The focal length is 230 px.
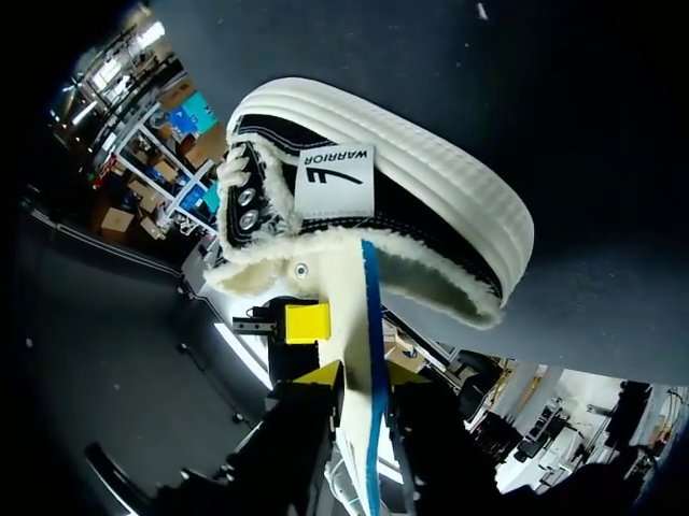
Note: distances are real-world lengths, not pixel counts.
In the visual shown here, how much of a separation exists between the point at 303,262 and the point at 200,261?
13.468ft

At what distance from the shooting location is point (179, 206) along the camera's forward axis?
83.77 inches

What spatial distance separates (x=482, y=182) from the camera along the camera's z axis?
7.8 cm

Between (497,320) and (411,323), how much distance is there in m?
0.577

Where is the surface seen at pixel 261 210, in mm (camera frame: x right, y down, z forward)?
(-48, -31, 99)

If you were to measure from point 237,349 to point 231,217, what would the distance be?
3710 millimetres

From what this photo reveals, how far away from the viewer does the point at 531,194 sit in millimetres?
71

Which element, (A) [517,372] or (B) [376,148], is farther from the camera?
(A) [517,372]

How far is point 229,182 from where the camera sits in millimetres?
115

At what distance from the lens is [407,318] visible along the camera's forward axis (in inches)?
25.06

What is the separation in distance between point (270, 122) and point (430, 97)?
97mm

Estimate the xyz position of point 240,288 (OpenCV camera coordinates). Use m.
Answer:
(-0.085, 0.010, 0.146)

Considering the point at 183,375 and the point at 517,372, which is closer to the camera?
the point at 517,372

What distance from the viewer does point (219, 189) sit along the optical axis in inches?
4.77

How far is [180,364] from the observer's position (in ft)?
8.433

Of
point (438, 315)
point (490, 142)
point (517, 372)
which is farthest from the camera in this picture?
point (517, 372)

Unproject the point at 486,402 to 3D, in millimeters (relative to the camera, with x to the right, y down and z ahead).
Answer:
(1322, 1338, 1812)

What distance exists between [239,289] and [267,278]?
0.077ft

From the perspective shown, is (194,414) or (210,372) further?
(210,372)

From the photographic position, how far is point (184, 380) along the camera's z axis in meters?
2.462

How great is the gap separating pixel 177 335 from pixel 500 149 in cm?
446.5

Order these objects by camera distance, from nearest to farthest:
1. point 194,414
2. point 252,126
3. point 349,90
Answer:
1. point 349,90
2. point 252,126
3. point 194,414

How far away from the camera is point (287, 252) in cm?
9.0
